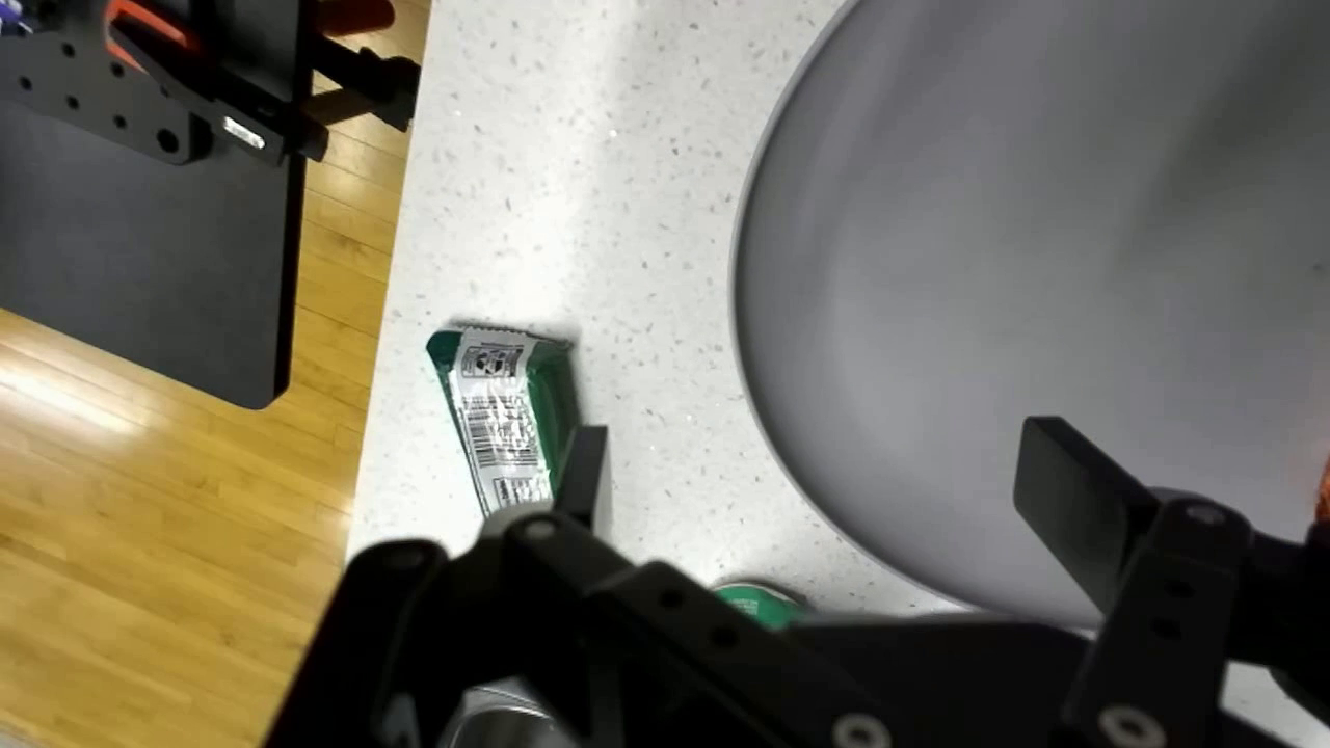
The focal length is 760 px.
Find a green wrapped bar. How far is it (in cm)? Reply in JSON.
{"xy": [498, 416], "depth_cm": 29.4}
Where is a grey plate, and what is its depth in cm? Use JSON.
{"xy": [934, 260], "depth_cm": 25.1}
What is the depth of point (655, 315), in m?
0.285
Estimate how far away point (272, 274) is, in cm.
40.2
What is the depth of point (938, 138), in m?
0.234
